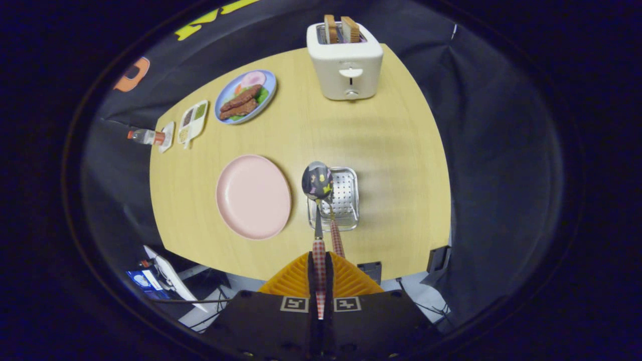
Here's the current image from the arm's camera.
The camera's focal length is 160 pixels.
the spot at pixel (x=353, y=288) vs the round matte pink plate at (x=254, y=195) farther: the round matte pink plate at (x=254, y=195)
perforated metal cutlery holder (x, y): (x=344, y=197)
